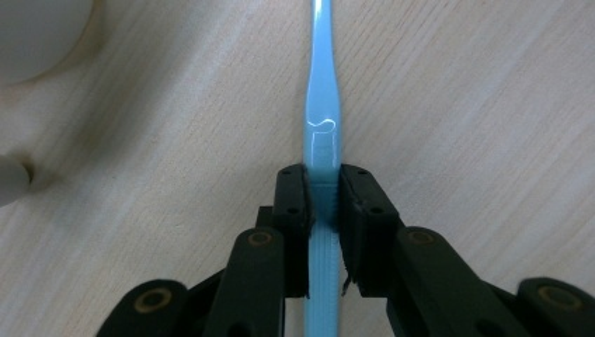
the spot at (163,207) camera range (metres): 0.109
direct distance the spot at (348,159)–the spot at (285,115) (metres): 0.026
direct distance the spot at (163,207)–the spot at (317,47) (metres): 0.077
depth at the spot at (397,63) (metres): 0.101
